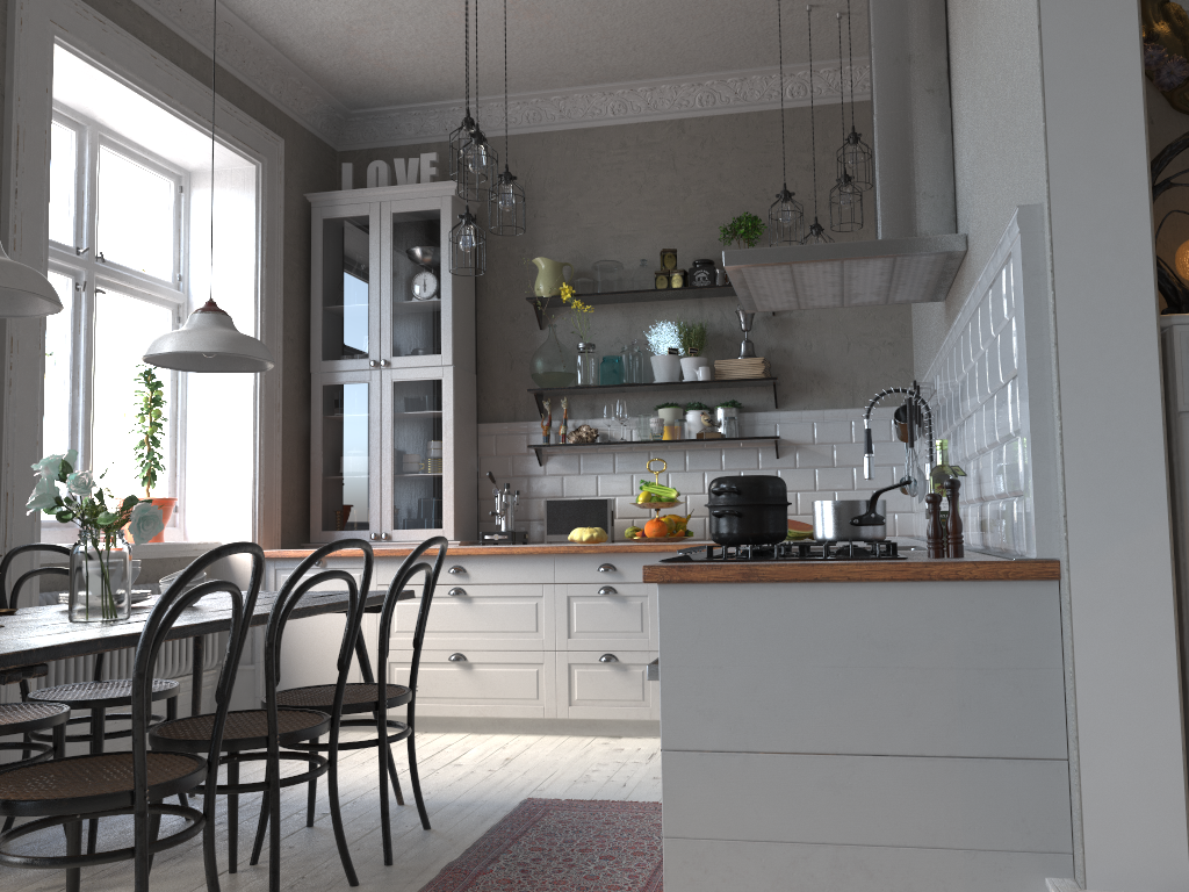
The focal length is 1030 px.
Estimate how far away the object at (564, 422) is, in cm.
548.2
